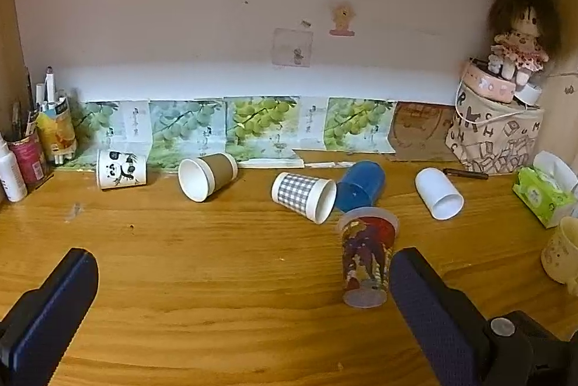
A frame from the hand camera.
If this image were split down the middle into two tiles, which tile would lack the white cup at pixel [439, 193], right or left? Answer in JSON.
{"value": "left"}
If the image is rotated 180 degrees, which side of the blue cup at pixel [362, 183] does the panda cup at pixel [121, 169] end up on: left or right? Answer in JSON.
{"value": "right"}
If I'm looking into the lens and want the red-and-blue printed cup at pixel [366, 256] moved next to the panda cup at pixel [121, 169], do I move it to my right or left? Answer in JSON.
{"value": "right"}
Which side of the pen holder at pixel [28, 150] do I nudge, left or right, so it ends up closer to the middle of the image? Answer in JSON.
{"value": "left"}
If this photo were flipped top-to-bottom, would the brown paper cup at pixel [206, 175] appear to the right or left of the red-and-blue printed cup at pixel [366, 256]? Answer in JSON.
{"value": "left"}
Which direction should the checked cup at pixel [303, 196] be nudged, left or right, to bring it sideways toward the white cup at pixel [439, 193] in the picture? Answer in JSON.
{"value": "right"}
